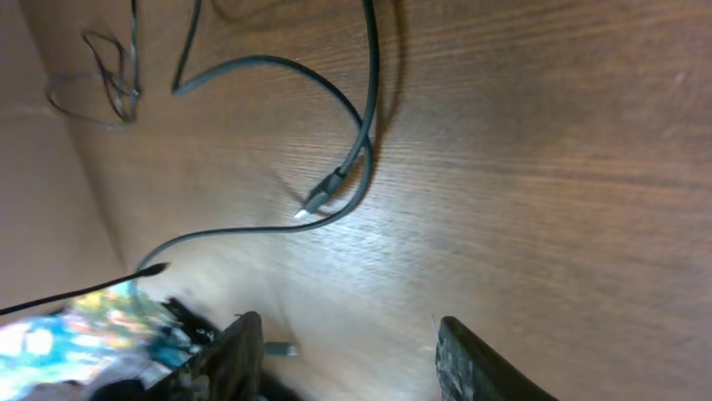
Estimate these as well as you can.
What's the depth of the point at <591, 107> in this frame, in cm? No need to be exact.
11 cm from the camera.
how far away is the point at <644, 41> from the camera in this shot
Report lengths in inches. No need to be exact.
Around 4 in.
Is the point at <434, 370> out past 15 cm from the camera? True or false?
true
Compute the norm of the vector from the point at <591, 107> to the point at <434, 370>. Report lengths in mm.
157 mm or so.
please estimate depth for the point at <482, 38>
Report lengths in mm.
Estimated at 129 mm.
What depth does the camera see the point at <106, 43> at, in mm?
Approximately 419 mm.
